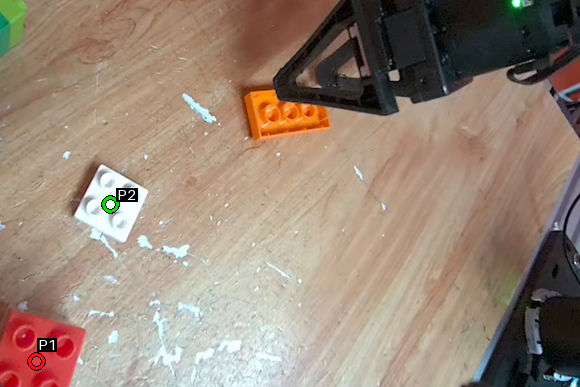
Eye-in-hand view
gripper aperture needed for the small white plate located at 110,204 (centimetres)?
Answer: Roughly 3.2 cm.
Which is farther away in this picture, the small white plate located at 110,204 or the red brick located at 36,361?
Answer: The small white plate.
